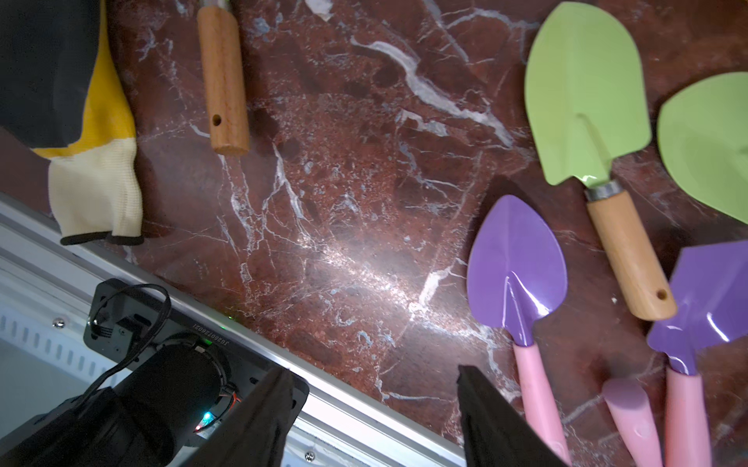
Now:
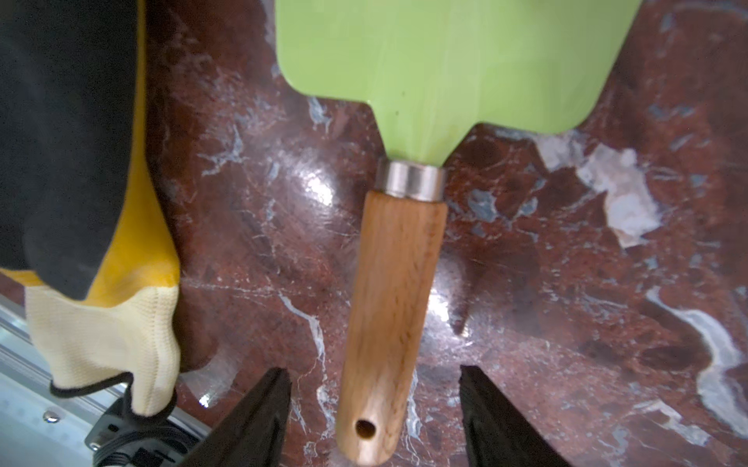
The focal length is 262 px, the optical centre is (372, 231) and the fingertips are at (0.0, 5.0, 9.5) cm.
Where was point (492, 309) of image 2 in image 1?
[293, 83]
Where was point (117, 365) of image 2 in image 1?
[103, 220]
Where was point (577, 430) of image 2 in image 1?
[382, 158]
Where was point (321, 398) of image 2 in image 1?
[236, 208]
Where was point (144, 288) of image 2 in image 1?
[114, 140]
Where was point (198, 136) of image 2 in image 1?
[134, 40]
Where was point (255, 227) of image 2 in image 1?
[169, 82]
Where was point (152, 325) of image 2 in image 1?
[120, 164]
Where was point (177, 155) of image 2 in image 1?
[126, 55]
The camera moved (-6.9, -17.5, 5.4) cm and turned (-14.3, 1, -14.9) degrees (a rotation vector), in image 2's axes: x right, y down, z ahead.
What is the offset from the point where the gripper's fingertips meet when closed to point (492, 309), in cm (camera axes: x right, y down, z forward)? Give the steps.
Match in image 1: (293, 83)
Lens distortion: small
Without the rotation = (293, 83) rotated by (14.3, -1, 14.9) degrees = (330, -42)
Shift in y = -42 - 309 = -351 px
Pixels from centre = -42 - 231 = -273 px
Depth = (focal length * move down - pixels from centre * move ahead) / shift = (262 * (-17.5) - (-273) * 5.4) / (-351) = (-4585 - (-1474.2)) / (-351) = -3110.8 / (-351) = 8.9 cm
Right of the camera = (x - centre x) * depth / focal length = (492 - 372) * 8.9 / 262 = 4.1 cm
Down from the camera = (y - centre y) * depth / focal length = (309 - 231) * 8.9 / 262 = 2.6 cm
From the fingertips = (right, down, depth) - fingertips = (4.1, 2.6, 8.9) - (0.0, 5.0, 9.5) = (4.1, -2.4, -0.6) cm
Between the fingers? no
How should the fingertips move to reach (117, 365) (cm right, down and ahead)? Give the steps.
Match in image 1: (103, 220)
Lens distortion: small
Without the rotation = (103, 220) rotated by (14.3, -1, 14.9) degrees = (93, 74)
Shift in y = 74 - 365 = -291 px
Pixels from centre = 74 - 231 = -157 px
Depth = (focal length * move down - pixels from centre * move ahead) / shift = (262 * (-17.5) - (-157) * 5.4) / (-291) = (-4585 - (-847.8)) / (-291) = -3737.2 / (-291) = 12.8 cm
Right of the camera: about -12.5 cm
Down from the camera: about 6.1 cm
From the fingertips = (right, down, depth) - fingertips = (-12.5, 6.1, 12.8) - (0.0, 5.0, 9.5) = (-12.5, 1.1, 3.3) cm
Between the fingers? no
